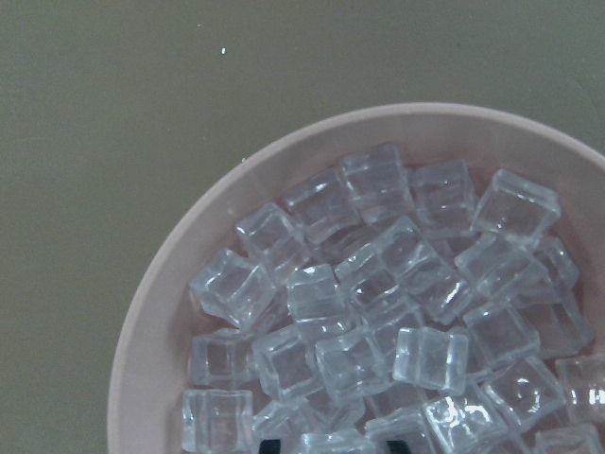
Straight-line distance, the ice at x=378, y=313 to the surface at x=206, y=270?
Answer:
About 7.2 cm.
Straight-line distance, the surface at x=311, y=34 to the surface at x=571, y=436?
Answer:
About 22.4 cm.
Straight-line distance, the surface at x=295, y=417 to the surface at x=149, y=270?
Answer:
About 8.6 cm.
Straight-line distance, the surface at x=542, y=145 to the surface at x=490, y=256?
Answer:
About 4.7 cm.
Estimate the distance between the camera and the ice at x=378, y=313.
Answer:
The camera is 18.3 cm from the ice at x=378, y=313.
